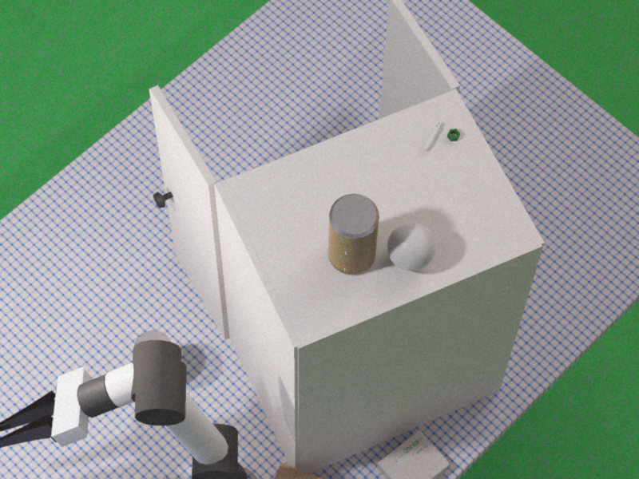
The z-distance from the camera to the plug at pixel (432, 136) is two hundred thirty-six centimetres.
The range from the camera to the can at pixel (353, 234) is two hundred sixteen centimetres.
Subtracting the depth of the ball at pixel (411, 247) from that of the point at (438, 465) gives forty-nine centimetres.
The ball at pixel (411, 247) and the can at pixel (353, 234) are ten centimetres apart.
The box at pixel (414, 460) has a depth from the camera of two hundred seventy-one centimetres.
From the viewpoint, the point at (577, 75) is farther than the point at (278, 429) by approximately one hundred twenty-three centimetres.
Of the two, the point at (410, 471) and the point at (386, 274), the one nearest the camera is the point at (386, 274).
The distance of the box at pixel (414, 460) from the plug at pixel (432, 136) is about sixty-two centimetres.
